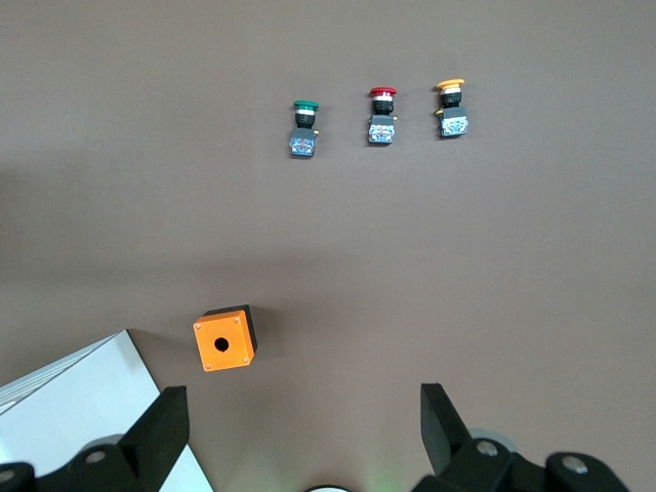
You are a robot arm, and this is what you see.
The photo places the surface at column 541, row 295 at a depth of 63 cm.
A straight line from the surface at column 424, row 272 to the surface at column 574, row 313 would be 25 cm long.
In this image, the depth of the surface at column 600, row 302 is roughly 63 cm.
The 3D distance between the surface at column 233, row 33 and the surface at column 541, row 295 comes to 62 cm.
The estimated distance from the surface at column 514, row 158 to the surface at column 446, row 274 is 20 cm.
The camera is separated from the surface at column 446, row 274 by 63 cm.
